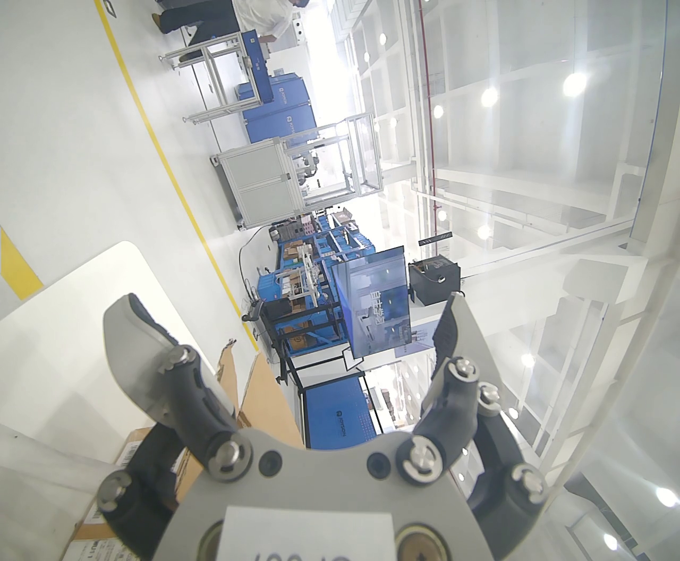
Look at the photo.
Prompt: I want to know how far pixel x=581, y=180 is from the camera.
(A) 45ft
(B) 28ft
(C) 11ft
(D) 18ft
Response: C

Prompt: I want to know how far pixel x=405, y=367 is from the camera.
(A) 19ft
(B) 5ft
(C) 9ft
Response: A

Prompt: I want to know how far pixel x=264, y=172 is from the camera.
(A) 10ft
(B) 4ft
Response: A

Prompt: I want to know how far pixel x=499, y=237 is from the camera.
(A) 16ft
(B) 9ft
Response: A

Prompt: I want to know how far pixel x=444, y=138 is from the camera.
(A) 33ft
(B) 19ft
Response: B

